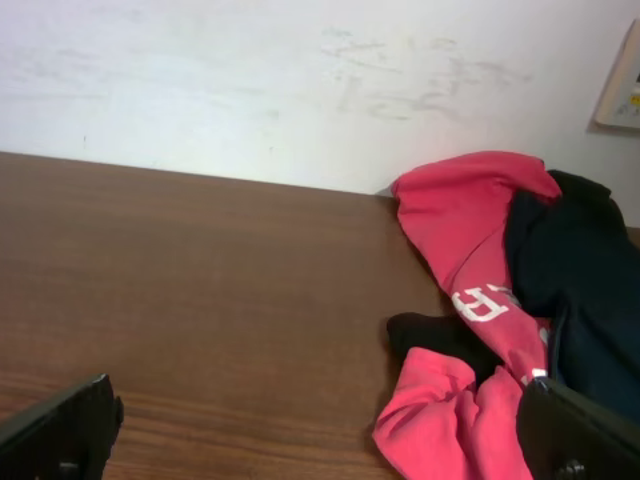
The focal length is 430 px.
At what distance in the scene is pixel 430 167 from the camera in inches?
22.47

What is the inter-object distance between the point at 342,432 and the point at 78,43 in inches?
21.93

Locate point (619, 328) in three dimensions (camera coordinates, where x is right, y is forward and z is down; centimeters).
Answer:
(21.6, 31.1, 6.4)

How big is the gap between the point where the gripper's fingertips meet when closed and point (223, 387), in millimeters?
229

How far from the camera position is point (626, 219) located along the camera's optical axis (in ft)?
2.086

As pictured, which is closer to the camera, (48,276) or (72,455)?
(72,455)

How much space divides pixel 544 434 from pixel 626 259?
1.457 ft

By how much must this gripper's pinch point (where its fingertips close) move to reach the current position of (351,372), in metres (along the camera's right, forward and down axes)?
(0.024, 0.233, 0.066)

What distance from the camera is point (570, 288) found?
14.24 inches

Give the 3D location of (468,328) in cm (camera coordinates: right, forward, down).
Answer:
(12.6, 36.6, 7.5)

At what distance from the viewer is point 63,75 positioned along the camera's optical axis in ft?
1.840

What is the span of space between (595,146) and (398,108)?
27.4 centimetres

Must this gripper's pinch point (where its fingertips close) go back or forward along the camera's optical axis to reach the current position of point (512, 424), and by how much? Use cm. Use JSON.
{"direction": "forward", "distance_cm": 16.3}

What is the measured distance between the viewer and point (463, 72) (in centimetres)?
54.2

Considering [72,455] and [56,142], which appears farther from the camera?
[56,142]

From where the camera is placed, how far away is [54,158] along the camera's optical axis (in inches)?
24.19

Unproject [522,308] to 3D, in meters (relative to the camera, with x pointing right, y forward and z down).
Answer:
(0.173, 0.371, 0.059)

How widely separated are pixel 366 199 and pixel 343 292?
228 millimetres

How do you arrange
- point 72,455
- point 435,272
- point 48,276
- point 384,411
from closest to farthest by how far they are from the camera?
point 72,455 < point 384,411 < point 48,276 < point 435,272

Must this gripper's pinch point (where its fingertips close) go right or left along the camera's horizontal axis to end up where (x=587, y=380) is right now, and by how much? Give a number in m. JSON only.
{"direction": "right", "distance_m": 0.172}

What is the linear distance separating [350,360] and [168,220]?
0.278 metres

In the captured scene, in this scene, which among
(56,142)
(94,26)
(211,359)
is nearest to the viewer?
(211,359)

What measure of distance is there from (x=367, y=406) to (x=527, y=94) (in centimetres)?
45.5

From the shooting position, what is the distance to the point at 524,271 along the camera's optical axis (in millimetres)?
411

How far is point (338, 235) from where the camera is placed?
513 mm

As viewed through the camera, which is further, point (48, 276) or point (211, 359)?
point (48, 276)

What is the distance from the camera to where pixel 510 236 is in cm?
47.8
